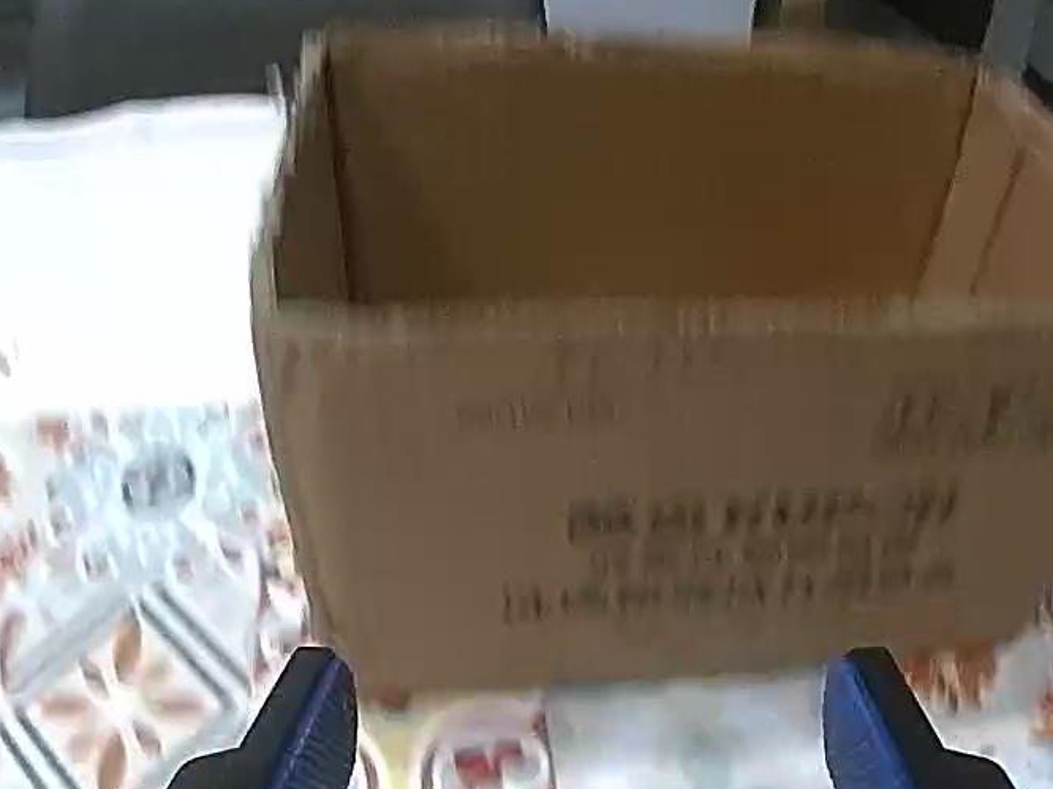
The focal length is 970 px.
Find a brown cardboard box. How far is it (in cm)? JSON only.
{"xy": [649, 361], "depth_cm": 19.3}
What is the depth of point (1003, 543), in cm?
25.8
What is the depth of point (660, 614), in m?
0.261
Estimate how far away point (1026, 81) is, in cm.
231.6
